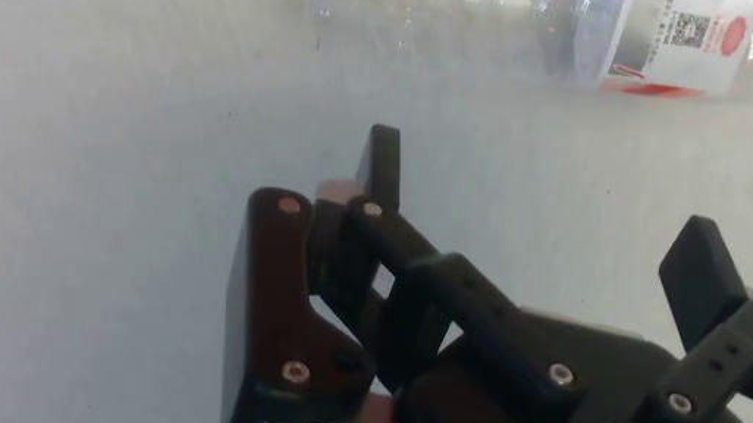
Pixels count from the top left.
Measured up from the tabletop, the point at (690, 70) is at 5.9 cm.
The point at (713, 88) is 5.7 cm above the tabletop.
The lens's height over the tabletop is 35.6 cm.
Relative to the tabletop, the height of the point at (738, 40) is 5.8 cm.
